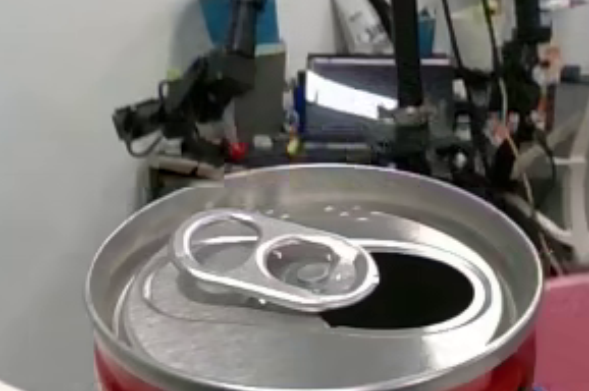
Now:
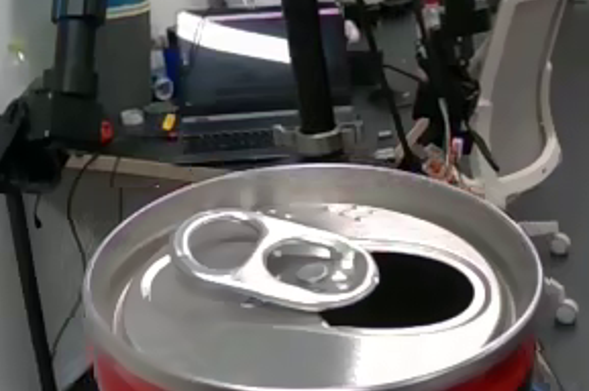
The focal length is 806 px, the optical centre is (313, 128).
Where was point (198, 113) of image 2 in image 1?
[319, 140]
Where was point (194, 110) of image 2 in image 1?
[315, 138]
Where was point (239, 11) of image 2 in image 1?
[360, 56]
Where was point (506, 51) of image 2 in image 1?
out of view
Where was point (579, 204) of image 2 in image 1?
out of view
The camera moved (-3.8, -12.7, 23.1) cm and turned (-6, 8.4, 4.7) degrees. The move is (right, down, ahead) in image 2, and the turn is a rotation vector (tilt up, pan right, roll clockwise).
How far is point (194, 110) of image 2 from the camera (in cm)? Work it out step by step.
In image 1: (315, 138)
Lens distortion: small
Without the rotation = (315, 138) rotated by (6, -8.4, -4.7) degrees = (193, 58)
Shift in y = 58 - 110 = -52 px
Pixels from centre = 58 - 128 = -70 px
Depth = (focal length · move down - pixels from centre · move ahead) / shift = (806 · (-12.7) - (-70) · 23.1) / (-52) = (-10236.2 - (-1617)) / (-52) = -8619.2 / (-52) = 165.8 cm
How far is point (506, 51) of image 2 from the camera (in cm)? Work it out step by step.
In image 1: out of view, so can't triangulate
Depth ≈ 196.4 cm
